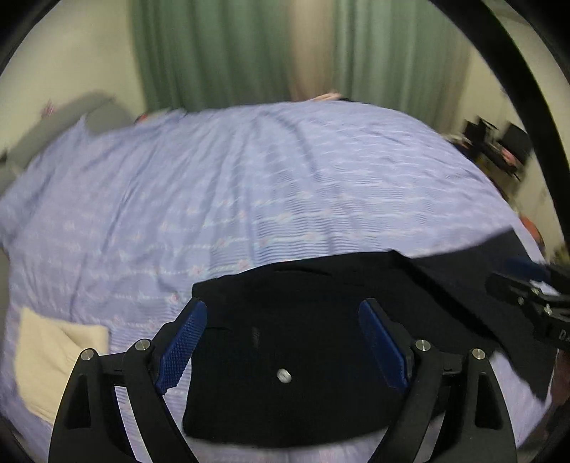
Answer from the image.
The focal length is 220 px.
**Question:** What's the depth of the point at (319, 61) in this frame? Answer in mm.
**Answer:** 1401

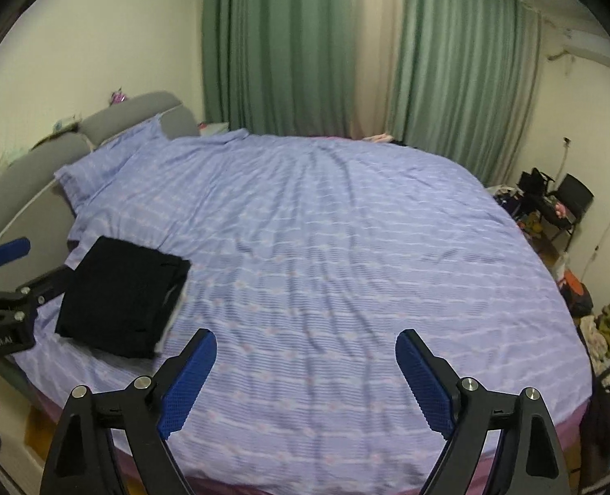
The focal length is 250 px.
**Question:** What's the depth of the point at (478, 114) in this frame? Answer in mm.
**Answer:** 1789

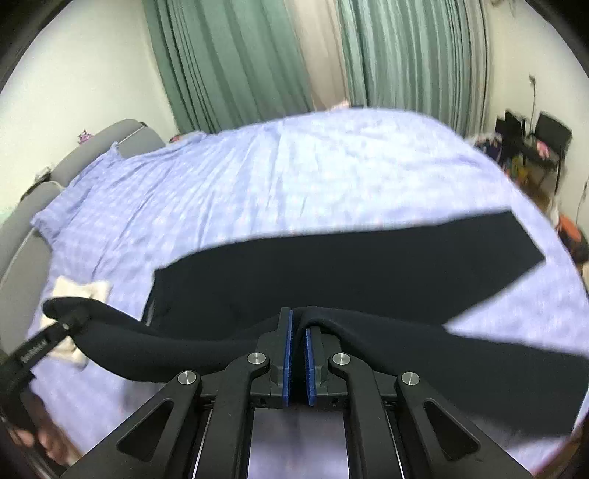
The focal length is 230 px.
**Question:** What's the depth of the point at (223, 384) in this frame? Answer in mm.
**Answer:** 63

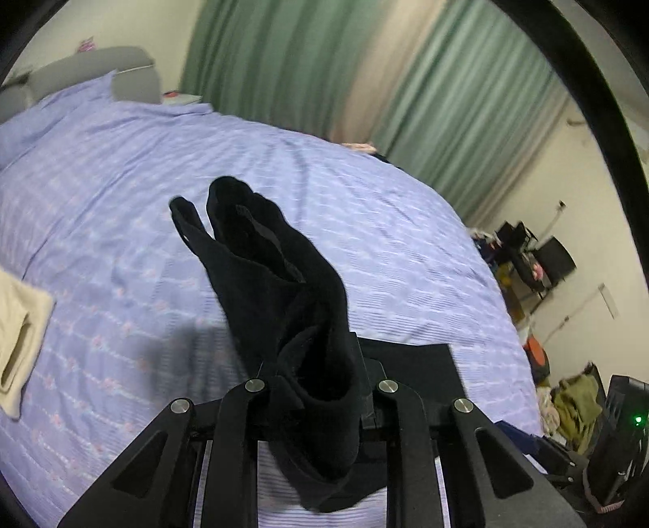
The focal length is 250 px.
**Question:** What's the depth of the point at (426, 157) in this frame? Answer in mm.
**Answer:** 1848

